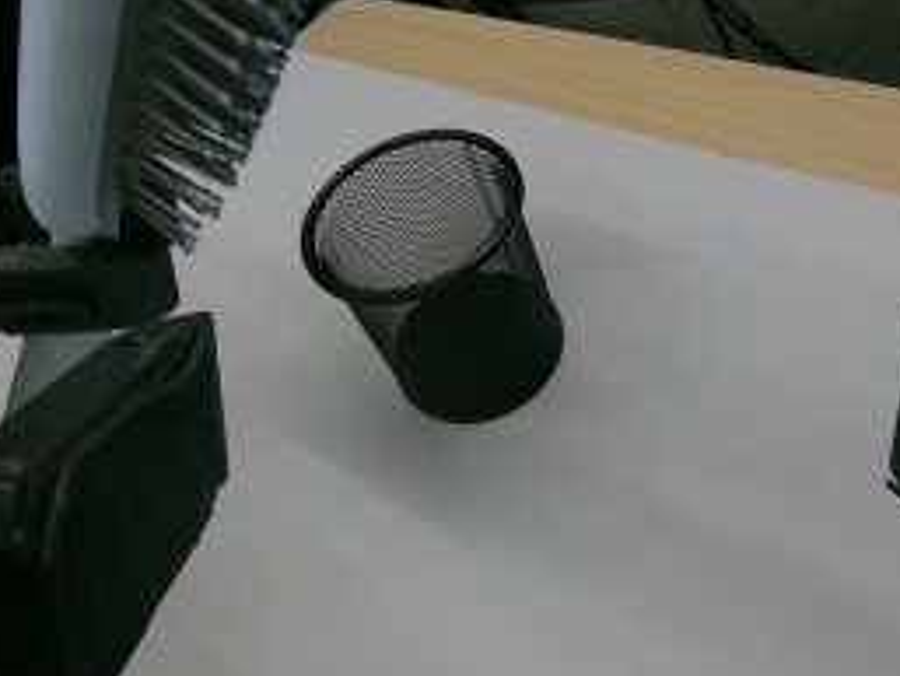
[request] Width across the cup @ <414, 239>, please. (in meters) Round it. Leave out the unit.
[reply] 0.07
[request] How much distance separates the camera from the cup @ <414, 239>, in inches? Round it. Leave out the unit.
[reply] 14
